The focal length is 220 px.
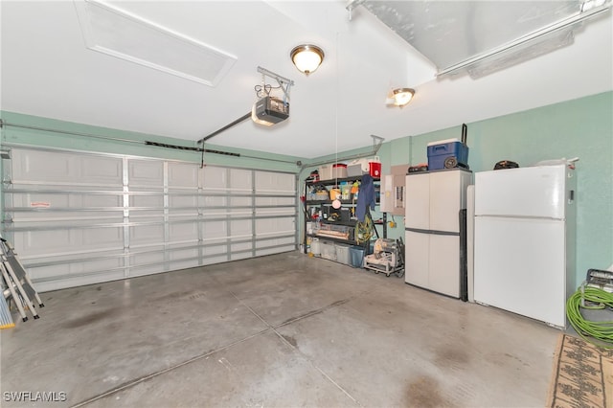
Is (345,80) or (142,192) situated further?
(142,192)

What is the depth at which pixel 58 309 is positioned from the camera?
10.0ft

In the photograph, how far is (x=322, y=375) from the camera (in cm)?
185

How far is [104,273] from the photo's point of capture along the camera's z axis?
13.7 feet

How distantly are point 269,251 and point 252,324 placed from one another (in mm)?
3734

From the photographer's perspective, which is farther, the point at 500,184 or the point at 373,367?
the point at 500,184

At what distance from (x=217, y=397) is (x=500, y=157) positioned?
4.76 m

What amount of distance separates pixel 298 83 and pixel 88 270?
4831mm

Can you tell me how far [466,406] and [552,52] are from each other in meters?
3.07

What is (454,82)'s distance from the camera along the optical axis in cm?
259

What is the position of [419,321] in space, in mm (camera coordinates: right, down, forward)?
(1364, 1422, 2723)

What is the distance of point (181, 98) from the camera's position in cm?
300

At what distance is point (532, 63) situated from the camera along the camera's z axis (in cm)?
224

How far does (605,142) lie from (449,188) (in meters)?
1.73

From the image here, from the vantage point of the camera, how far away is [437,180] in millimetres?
3576

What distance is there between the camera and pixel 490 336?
241cm

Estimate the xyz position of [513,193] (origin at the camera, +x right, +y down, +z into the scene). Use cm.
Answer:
(264, -13, 286)

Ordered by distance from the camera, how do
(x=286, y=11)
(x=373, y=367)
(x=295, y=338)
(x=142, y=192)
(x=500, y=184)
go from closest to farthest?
(x=286, y=11), (x=373, y=367), (x=295, y=338), (x=500, y=184), (x=142, y=192)

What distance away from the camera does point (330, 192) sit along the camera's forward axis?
231 inches

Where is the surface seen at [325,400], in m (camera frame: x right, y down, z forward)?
(0.13, 1.42, 1.62)

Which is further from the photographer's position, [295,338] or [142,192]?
[142,192]

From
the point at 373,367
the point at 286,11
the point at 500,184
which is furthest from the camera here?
the point at 500,184

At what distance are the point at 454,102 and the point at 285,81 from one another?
235 cm
